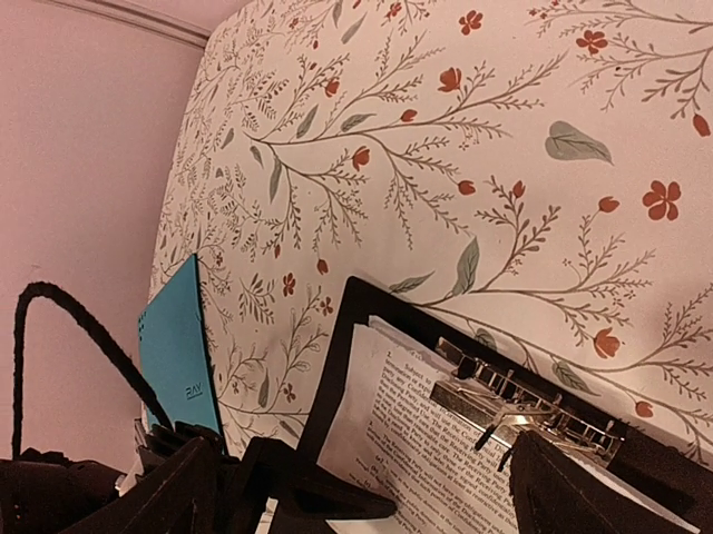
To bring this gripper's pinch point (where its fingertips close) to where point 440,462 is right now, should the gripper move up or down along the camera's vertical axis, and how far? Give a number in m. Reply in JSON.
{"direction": "down", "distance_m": 0.044}

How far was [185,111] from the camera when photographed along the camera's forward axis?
1.916 feet

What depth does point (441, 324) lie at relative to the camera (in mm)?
181

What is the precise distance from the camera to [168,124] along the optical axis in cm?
57.1

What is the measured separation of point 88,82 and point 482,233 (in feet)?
2.09

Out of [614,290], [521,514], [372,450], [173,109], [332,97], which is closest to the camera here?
[521,514]

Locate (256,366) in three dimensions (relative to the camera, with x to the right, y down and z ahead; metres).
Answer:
(-0.083, 0.083, 0.297)

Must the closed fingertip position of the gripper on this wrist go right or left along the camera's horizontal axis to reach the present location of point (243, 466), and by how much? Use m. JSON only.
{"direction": "left", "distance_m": 0.063}

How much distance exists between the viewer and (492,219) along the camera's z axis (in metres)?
0.17

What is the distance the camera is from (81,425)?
1.772 ft

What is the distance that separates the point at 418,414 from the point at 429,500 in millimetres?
48

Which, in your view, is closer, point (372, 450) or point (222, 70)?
point (372, 450)

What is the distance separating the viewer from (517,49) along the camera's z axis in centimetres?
16.0

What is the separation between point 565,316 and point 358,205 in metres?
0.14

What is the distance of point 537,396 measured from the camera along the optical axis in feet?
0.45

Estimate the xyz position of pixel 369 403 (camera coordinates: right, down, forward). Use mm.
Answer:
(6, 77, 202)

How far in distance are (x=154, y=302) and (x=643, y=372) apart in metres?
0.55

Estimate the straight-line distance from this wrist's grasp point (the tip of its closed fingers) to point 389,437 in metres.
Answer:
0.11

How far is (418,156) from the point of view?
20.1 cm

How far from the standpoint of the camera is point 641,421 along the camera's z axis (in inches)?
4.32

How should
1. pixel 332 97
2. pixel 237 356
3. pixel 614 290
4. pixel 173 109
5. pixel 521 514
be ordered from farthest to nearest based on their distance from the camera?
pixel 173 109 > pixel 237 356 > pixel 332 97 > pixel 614 290 > pixel 521 514

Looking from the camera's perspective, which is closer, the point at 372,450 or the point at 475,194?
the point at 475,194

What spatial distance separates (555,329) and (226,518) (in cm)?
17.6

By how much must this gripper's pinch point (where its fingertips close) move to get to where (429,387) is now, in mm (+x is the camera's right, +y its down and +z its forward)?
(31, 4, 74)

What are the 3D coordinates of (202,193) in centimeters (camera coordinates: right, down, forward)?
(-18.5, -8.5, 42.1)

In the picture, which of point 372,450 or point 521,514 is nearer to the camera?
point 521,514

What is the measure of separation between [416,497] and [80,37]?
0.73 meters
